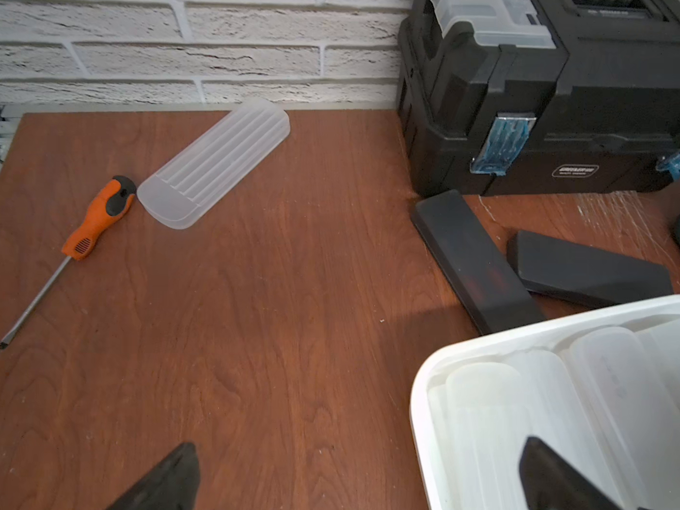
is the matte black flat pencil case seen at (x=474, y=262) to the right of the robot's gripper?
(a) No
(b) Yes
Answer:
(b)
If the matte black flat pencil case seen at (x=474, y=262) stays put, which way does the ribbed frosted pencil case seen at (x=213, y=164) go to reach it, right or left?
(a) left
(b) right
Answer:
(b)
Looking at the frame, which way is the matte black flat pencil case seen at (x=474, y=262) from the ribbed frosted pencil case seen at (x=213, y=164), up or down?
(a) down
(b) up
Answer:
(a)
